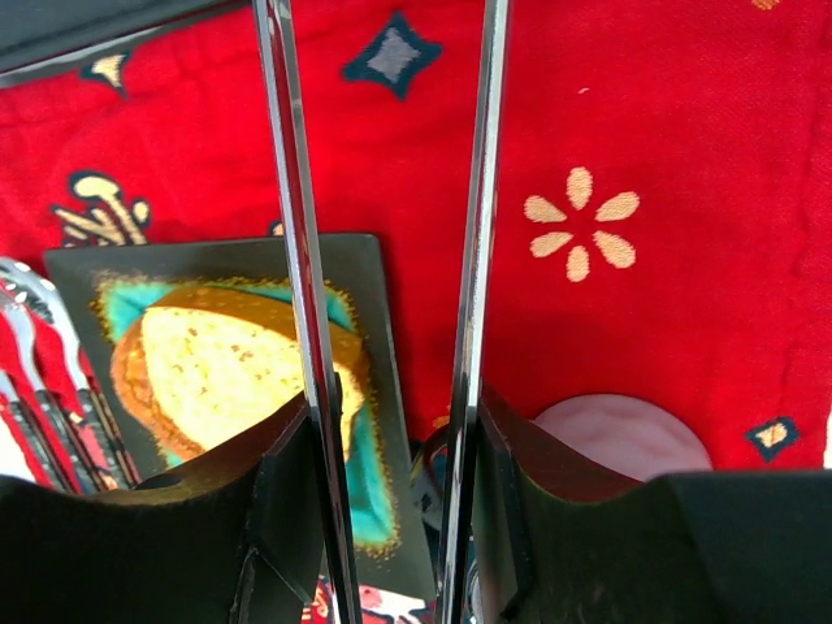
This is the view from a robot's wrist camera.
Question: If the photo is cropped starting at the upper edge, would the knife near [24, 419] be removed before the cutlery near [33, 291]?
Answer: no

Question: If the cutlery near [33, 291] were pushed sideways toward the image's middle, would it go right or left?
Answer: right

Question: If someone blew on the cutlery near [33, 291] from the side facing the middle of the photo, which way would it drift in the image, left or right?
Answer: left

